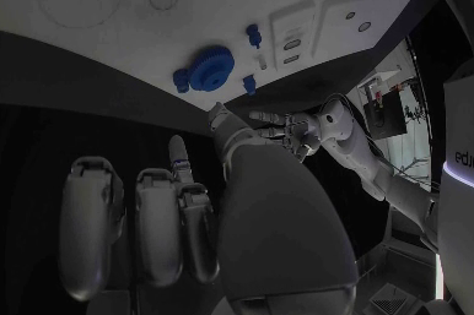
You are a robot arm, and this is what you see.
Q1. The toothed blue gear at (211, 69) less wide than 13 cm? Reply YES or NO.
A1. YES.

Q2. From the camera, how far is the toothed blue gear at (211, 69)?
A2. ~189 mm.

